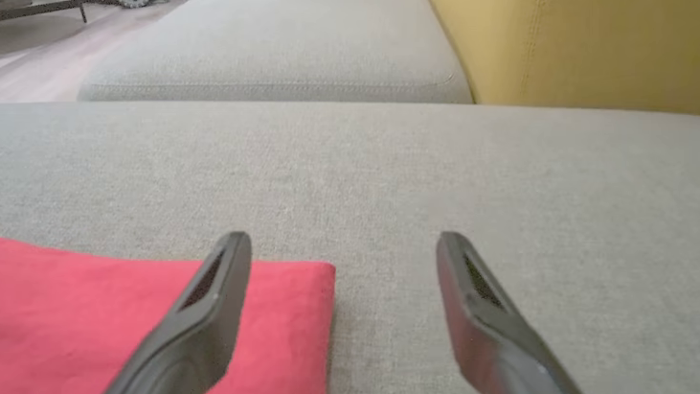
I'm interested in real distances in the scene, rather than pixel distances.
Operator: Straight-line distance, the spot at (232, 195) to the spot at (57, 329)?
Robot: approx 0.143 metres
Operator: Straight-line distance, the spot at (247, 188) to the spot at (9, 339)?
Robot: approx 0.160 metres
Operator: Straight-line distance, the spot at (101, 292) to the spot at (552, 258)?
Robot: approx 0.212 metres
Operator: Give the depth of the spot at (9, 339) relative to the camera.
Robot: I'd say 0.159 metres.
